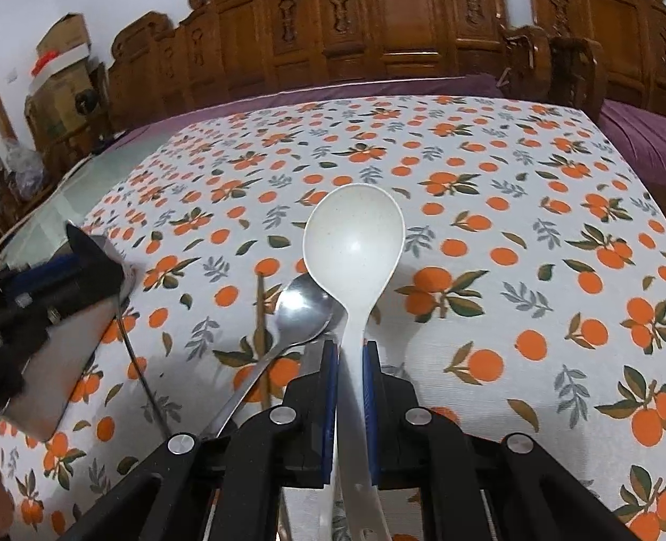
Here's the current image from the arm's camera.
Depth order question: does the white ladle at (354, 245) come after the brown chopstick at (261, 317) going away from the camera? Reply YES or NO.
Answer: NO
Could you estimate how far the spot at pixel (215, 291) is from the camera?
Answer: 25.7 cm
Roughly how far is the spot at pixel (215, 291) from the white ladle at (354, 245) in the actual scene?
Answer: 14.7 cm
